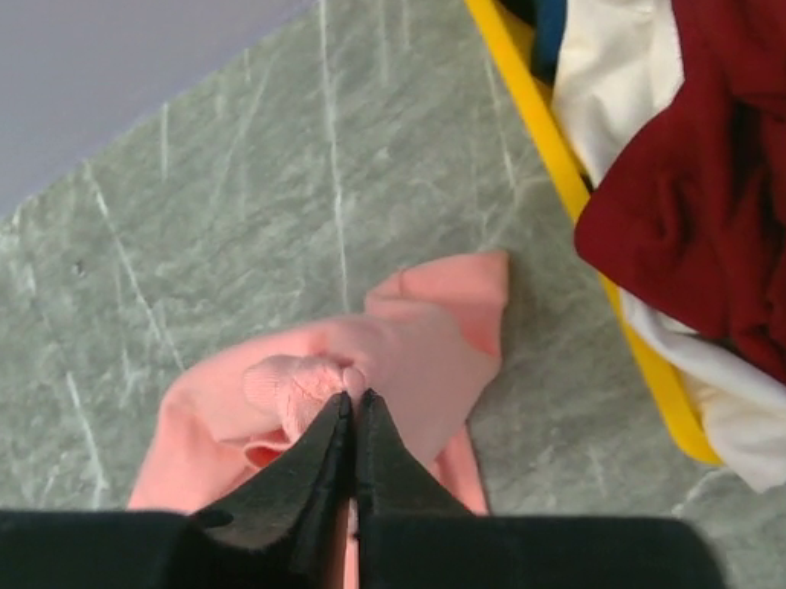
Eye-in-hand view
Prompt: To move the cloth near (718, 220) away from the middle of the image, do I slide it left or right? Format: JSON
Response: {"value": "right"}

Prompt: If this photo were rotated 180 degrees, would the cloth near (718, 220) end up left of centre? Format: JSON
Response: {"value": "yes"}

